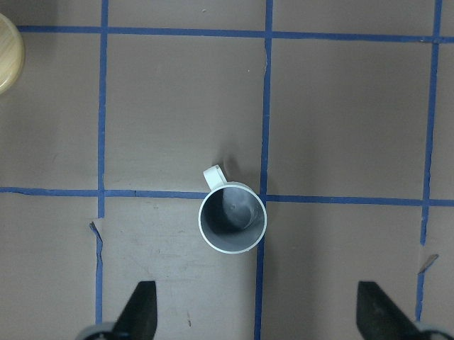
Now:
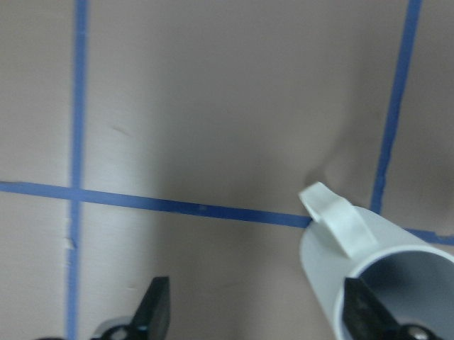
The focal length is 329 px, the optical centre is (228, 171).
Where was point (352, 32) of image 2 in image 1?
[402, 99]
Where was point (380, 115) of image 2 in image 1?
[422, 139]
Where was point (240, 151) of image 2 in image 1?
[350, 166]
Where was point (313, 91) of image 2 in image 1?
[385, 130]
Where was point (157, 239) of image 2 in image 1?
[309, 218]
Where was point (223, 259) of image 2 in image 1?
[346, 227]
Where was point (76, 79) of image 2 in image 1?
[262, 137]
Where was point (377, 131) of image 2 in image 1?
[422, 147]
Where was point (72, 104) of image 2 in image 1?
[261, 150]
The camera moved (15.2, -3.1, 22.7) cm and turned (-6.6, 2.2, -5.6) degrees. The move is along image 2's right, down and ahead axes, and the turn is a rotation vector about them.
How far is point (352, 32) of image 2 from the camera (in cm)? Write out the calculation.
Same point in image 1: (402, 99)
Lens distortion: small
Corrected for the turn = (402, 99) rotated by (6.6, -2.2, 5.6) degrees = (399, 77)
Shift in x = 399 − 352 = 47 px
Pixels from centre = 399 − 228 = 171 px
Depth = (focal length × move right − pixels from centre × move ahead) ÷ shift = (329 × 15.2 − 171 × 22.7) ÷ 47 = (5000.8 − 3881.7) ÷ 47 = 1119.1 ÷ 47 = 23.8 cm
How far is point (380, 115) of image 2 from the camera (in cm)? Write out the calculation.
Same point in image 1: (422, 139)
Lens distortion: small
Corrected for the turn = (422, 139) rotated by (6.6, -2.2, 5.6) degrees = (412, 120)
Shift in x = 412 − 380 = 32 px
Pixels from centre = 412 − 228 = 184 px
Depth = (focal length × move right − pixels from centre × move ahead) ÷ shift = (329 × 15.2 − 184 × 22.7) ÷ 32 = (5000.8 − 4176.8) ÷ 32 = 824 ÷ 32 = 25.8 cm
